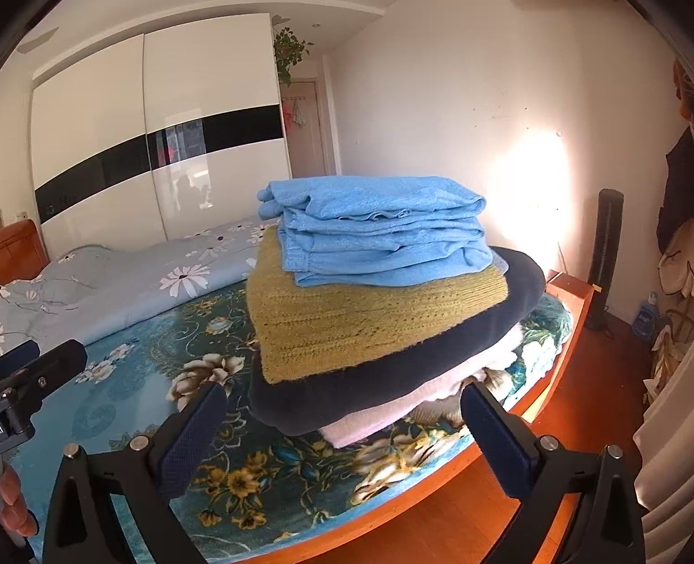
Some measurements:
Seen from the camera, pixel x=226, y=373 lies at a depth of 0.46 metres.
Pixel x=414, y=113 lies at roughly 2.16 metres from the camera.
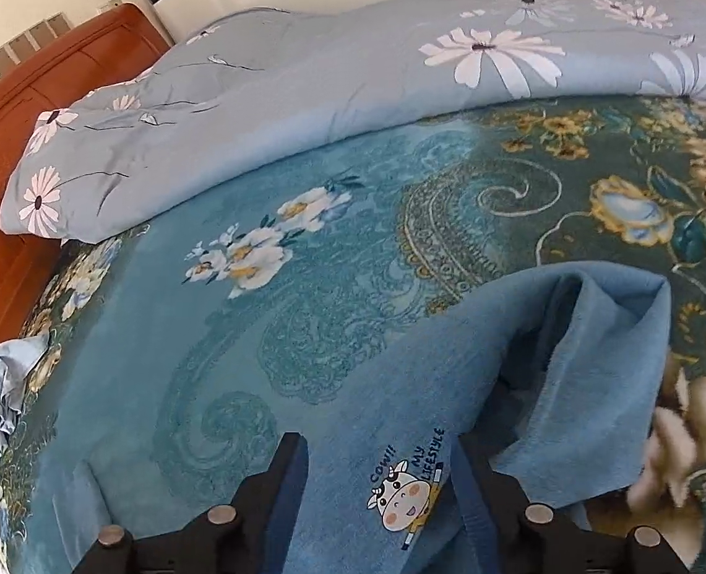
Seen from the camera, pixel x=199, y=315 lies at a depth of 0.38 metres.
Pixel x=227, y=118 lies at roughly 0.63 metres from the camera.
